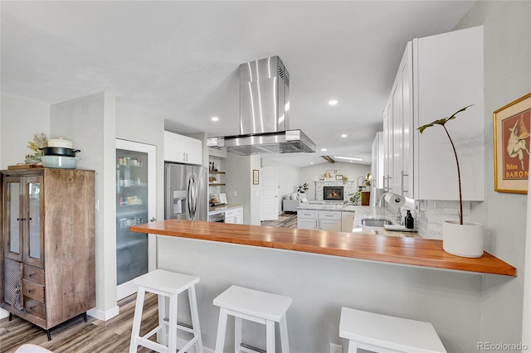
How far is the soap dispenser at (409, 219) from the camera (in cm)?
266.0
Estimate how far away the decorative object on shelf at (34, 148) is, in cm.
270.2
